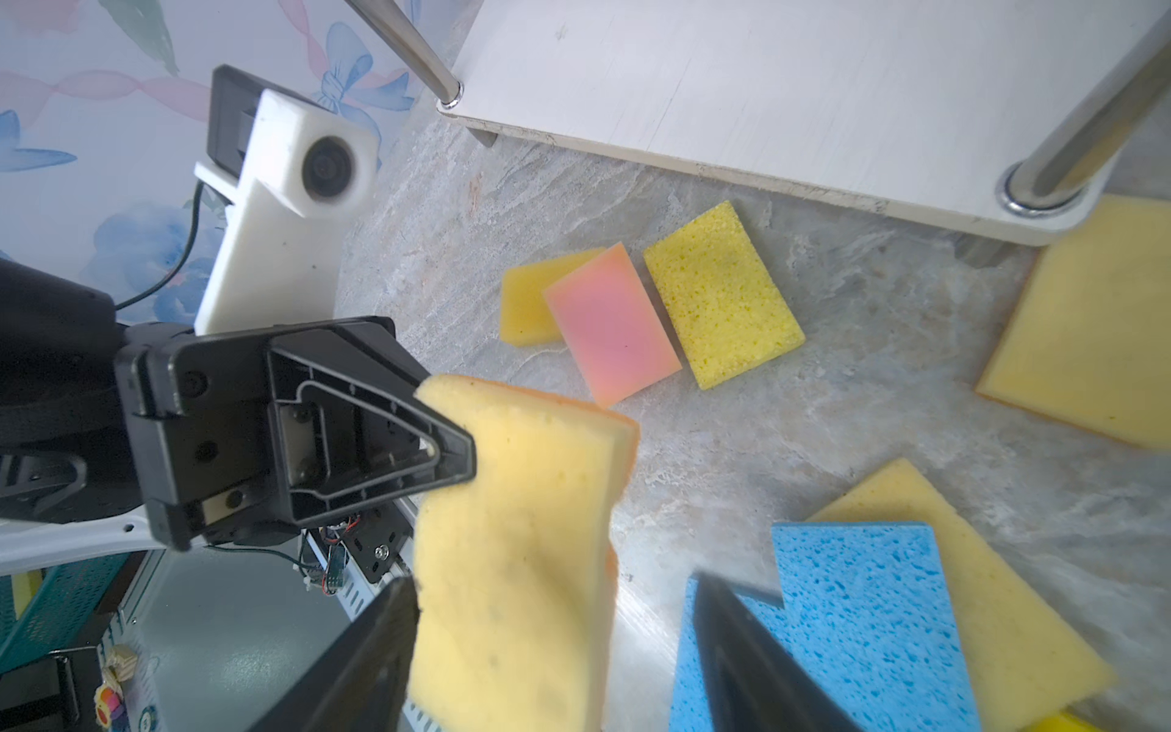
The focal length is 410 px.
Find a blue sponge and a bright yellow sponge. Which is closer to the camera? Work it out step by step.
Blue sponge: at (863, 623), depth ≈ 22.0 cm
Bright yellow sponge: at (734, 321), depth ≈ 30.3 cm
Compare the depths: 22.0 < 30.3
Answer: blue sponge
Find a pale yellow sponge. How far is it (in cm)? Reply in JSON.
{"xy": [526, 318], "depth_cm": 38.0}
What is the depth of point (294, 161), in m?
0.133
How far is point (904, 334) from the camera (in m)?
0.267
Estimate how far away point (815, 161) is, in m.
0.252
